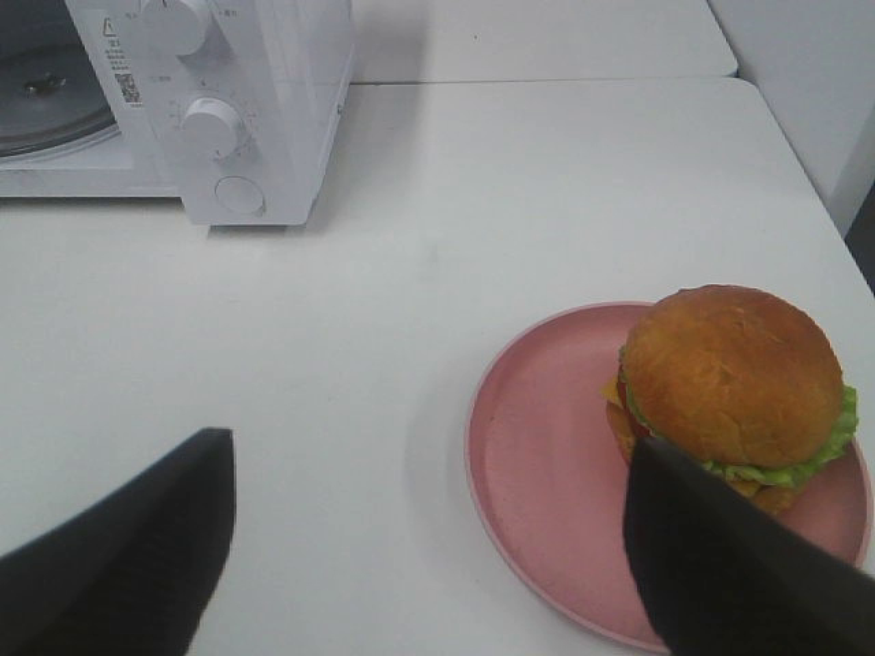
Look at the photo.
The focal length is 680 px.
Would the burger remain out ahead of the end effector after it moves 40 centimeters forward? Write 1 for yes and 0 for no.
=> 0
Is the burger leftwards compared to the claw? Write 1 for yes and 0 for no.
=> 0
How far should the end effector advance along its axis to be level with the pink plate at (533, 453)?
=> 23.4 centimeters
